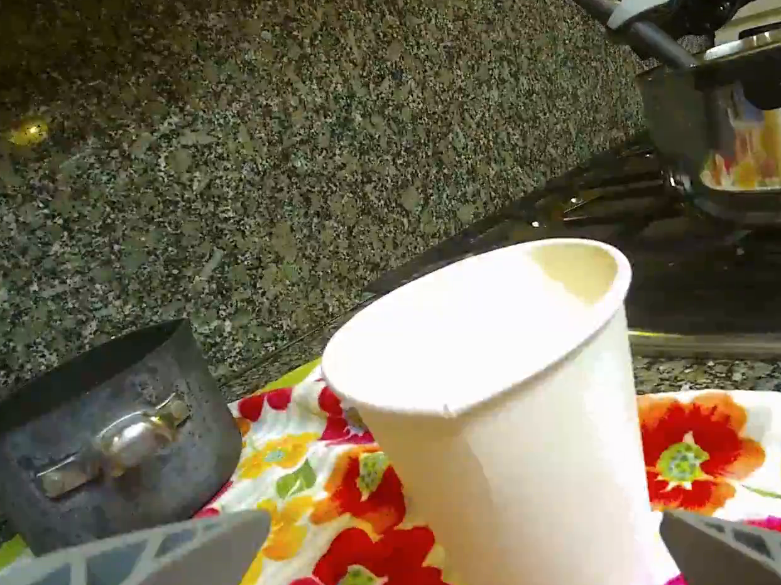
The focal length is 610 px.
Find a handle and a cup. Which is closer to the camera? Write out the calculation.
Handle: at (147, 431), depth ≈ 30.8 cm
Cup: at (504, 466), depth ≈ 13.3 cm
Comparison: 13.3 < 30.8
Closer: cup
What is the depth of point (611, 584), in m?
0.168
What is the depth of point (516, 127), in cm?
81.4
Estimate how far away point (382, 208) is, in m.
0.676
